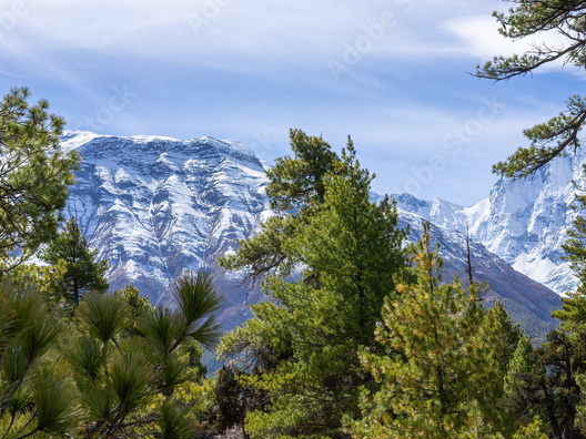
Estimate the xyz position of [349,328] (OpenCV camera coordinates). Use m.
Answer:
(1.29, 2.46, 12.46)

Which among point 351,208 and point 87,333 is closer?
point 87,333

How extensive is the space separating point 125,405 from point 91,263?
84.3ft

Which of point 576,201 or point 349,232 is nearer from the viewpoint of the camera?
point 349,232

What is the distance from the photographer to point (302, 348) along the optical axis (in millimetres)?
12889

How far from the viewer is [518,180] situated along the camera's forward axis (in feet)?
40.0

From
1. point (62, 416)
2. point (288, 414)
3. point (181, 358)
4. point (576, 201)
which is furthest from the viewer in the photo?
point (576, 201)

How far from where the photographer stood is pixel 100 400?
117 inches

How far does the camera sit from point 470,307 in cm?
871

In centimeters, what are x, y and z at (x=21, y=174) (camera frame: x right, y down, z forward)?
(-430, -73, 884)

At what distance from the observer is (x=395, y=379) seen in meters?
9.26

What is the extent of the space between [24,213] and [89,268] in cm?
1897

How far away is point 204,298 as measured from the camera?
3184mm

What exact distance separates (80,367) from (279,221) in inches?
663

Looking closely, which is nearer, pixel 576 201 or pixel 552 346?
pixel 576 201

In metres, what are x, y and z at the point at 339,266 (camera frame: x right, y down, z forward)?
(1.10, 1.10, 12.90)

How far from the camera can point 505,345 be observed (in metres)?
8.97

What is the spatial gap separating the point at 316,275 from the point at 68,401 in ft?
37.7

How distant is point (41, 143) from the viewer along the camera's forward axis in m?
9.05

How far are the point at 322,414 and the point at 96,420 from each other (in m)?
10.4

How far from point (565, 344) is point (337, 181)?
20.5 m

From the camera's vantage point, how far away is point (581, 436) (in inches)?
1179

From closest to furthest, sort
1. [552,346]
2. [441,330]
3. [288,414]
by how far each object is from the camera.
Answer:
1. [441,330]
2. [288,414]
3. [552,346]
